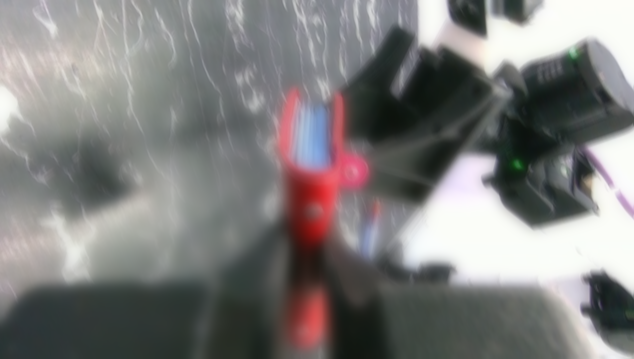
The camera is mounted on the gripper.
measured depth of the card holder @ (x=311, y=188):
4.0 inches
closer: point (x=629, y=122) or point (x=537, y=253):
Point (x=629, y=122)
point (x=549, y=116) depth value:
9.7 inches
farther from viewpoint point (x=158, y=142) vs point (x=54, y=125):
Point (x=158, y=142)
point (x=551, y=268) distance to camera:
29.2 inches
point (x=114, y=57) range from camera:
8.4 inches
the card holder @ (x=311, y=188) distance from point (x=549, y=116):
9.4 inches
